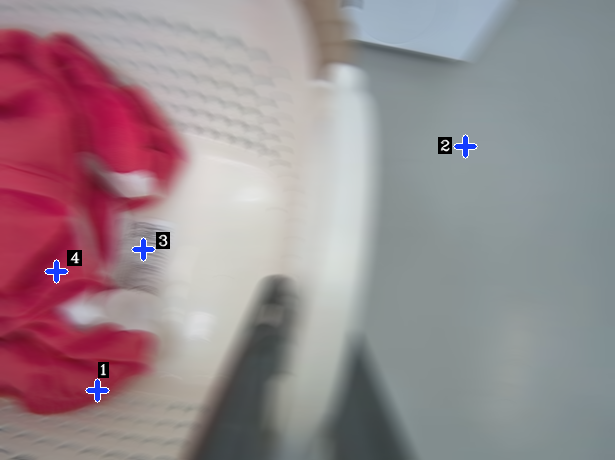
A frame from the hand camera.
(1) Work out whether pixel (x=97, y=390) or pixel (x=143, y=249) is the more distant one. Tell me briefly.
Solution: Farther: pixel (x=143, y=249)
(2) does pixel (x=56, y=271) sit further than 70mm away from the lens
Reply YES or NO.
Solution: YES
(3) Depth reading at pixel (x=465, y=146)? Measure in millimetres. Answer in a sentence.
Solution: It's 218mm away.
